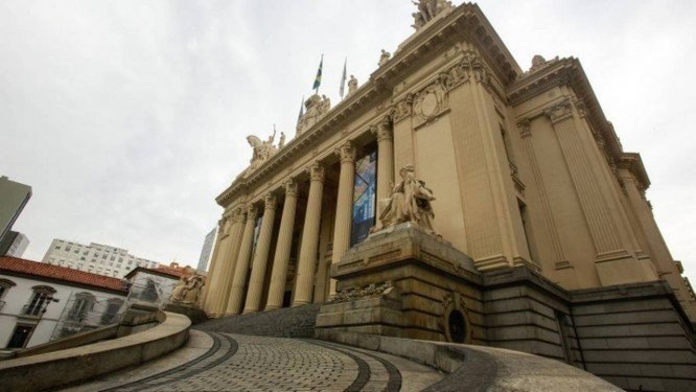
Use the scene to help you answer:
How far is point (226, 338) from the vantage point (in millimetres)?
7887

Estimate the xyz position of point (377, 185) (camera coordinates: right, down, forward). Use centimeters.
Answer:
(139, -49, 1556)

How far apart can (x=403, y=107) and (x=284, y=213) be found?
1045 cm

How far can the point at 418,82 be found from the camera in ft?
50.7

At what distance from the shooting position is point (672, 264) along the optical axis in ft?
54.4

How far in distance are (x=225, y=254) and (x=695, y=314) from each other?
2722 cm

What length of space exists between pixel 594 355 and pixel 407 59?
1348 cm

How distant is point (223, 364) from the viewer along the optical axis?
4.63 meters

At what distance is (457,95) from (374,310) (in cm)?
988

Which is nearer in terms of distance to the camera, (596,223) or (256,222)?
(596,223)

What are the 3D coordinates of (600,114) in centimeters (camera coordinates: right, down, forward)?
(1328, -429, 1755)

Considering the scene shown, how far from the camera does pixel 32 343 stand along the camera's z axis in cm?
2472

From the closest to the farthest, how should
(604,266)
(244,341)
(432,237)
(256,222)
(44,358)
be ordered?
(44,358), (244,341), (432,237), (604,266), (256,222)

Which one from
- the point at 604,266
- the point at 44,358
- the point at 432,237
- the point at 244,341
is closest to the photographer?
the point at 44,358

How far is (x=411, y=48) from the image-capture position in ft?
51.2

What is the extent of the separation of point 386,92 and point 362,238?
8.03 meters

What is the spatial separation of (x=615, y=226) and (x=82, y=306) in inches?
1430

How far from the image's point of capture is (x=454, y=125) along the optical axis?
43.0ft

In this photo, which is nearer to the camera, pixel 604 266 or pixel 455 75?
pixel 604 266

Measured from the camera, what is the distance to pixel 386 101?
1761cm

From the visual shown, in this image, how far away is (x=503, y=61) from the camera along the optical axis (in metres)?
15.8

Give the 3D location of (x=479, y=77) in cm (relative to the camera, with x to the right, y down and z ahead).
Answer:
(529, -476, 1345)

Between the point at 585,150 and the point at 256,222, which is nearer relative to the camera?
the point at 585,150
